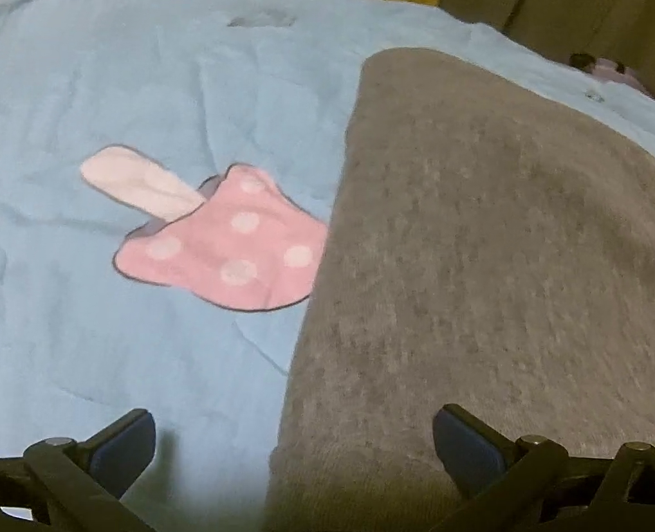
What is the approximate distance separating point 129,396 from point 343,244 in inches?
4.33

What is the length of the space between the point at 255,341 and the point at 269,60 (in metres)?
0.258

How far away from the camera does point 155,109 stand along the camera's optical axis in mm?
305

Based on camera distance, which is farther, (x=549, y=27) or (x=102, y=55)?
(x=549, y=27)

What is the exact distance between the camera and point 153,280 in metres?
0.219

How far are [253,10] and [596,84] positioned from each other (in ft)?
1.387

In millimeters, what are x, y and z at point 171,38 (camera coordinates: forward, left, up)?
(374, 133, 204)

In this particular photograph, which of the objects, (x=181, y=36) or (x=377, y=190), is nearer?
(x=377, y=190)

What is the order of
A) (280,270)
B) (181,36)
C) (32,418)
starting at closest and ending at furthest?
(32,418)
(280,270)
(181,36)

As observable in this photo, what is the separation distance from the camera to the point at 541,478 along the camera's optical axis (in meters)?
0.080

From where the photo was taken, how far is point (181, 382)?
191 millimetres

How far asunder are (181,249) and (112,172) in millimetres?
78

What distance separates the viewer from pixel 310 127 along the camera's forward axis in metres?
0.318

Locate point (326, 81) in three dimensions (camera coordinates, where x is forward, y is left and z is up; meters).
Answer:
(0.360, -0.001, 0.147)

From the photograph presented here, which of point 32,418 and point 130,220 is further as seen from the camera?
point 130,220

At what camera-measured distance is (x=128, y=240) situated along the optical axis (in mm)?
230

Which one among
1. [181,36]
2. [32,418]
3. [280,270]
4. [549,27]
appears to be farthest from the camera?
[549,27]

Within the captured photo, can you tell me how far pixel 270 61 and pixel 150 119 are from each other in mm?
121

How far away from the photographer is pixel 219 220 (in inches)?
9.87

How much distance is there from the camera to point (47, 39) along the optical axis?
358mm

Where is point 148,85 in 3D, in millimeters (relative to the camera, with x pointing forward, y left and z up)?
(323, 131, 138)

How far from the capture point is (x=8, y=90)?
30.6cm

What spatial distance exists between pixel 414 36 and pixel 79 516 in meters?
0.508
